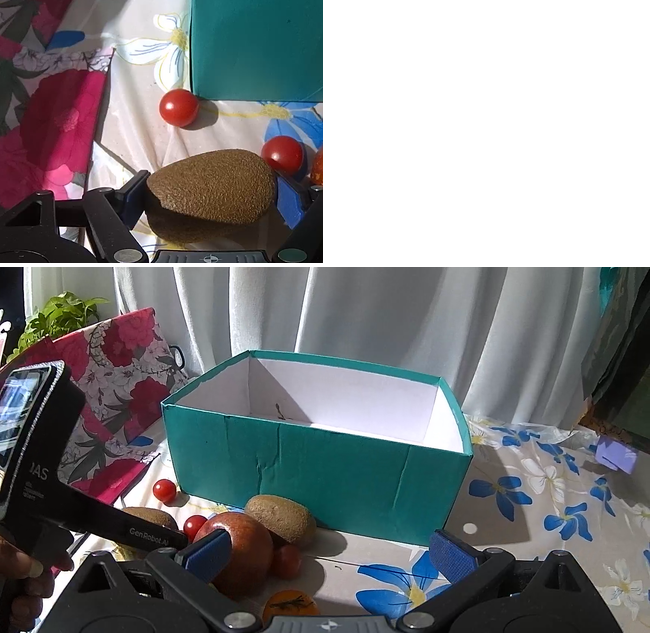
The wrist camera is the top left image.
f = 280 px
Which one is closer to the lens, pixel [208, 7] or pixel [87, 112], in this image? Pixel [208, 7]
Please tell me whether pixel [95, 116] or pixel [126, 253] is farther from the camera. Pixel [95, 116]
Ranking pixel [60, 26] and the desk located at [134, 130] by distance from the camera, which comes out farther? Pixel [60, 26]
camera to pixel [18, 47] distance pls
Use centimeters. Around 23.3 centimetres
I'm checking: pixel [195, 73] further than 40 centimetres from the camera? No
